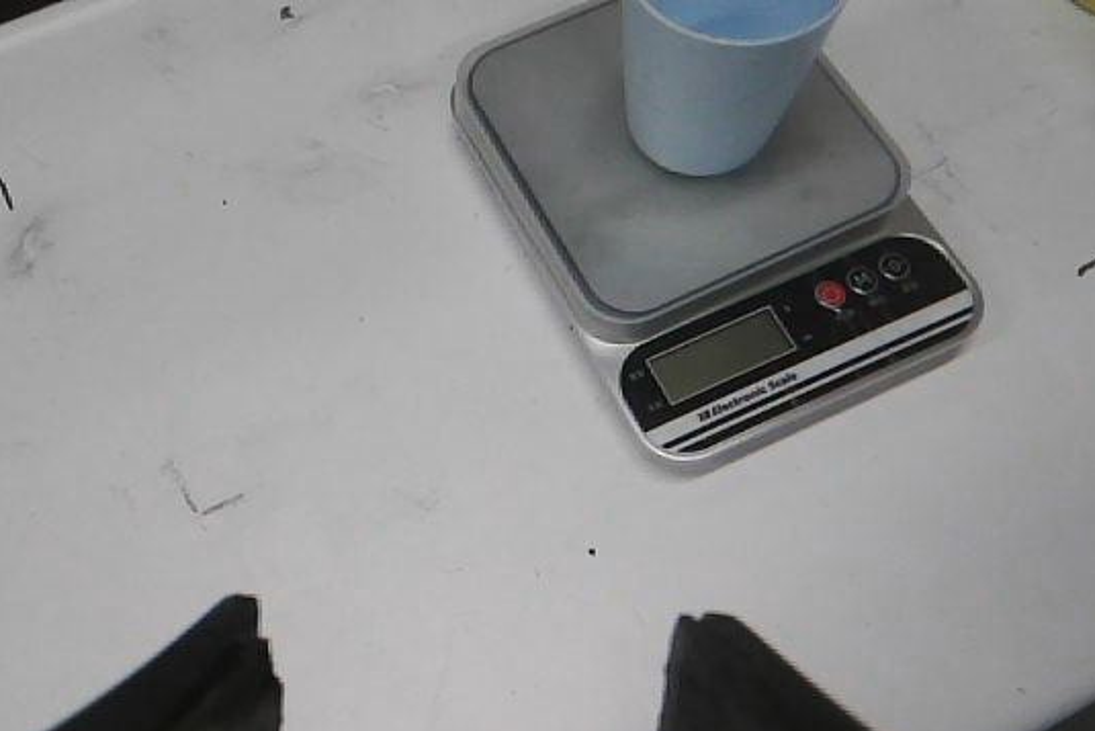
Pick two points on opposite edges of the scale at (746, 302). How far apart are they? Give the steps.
Physical size ≈ 14.4 cm
Opposite edges: (558, 290), (868, 115)
Size in pixels = sqrt((868 - 558)^2 + (290 - 115)^2) = 356 px
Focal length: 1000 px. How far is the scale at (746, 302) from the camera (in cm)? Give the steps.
Distance from the camera = focal length * physical size / size in pixels = 1000 * 14.4 / 356 = 40.4 cm
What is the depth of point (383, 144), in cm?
45.2
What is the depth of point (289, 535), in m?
0.381
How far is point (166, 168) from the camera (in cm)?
45.0
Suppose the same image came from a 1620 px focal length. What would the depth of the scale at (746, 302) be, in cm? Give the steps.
Distance from the camera = focal length * physical size / size in pixels = 1620 * 14.4 / 356 = 65.5 cm
